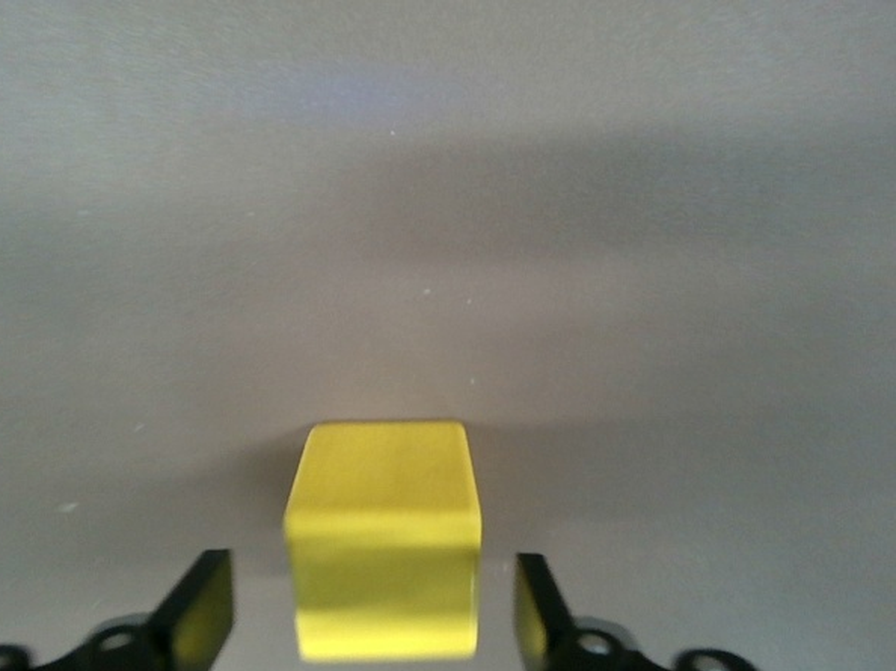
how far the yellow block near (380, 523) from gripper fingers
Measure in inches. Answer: ~1.0 inches
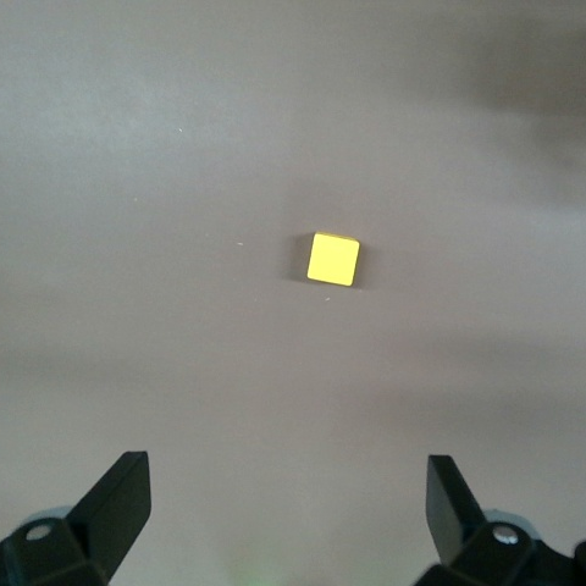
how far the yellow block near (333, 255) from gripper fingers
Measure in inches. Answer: ~14.5 inches
